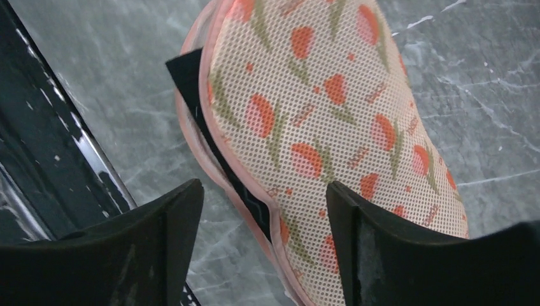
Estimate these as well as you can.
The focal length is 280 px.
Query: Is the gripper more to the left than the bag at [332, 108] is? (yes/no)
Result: yes
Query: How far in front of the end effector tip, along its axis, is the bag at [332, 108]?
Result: About 7.8cm.
